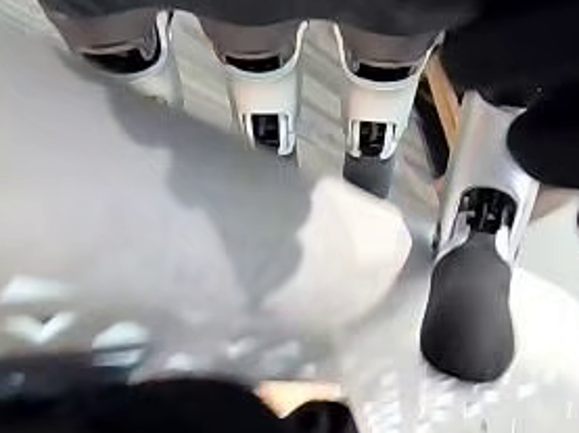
[request] Say how far the spot at (93,291) is from the spot at (247,78). Answer in metres. A rough figure will do.
[reply] ~0.08 metres
[request] The spot at (325,258) closer than 0.061 metres to the lens? Reply YES or NO.
[reply] NO
[request] Range to the spot at (348,264), in metres? A rough figure will do.
[reply] ~0.11 metres
[request] closest to cam between the spot at (247,78) and the spot at (36,308)?
[reply] the spot at (36,308)
[request] the depth at the spot at (201,266), in metres? A rough figure will do.
[reply] ~0.11 metres
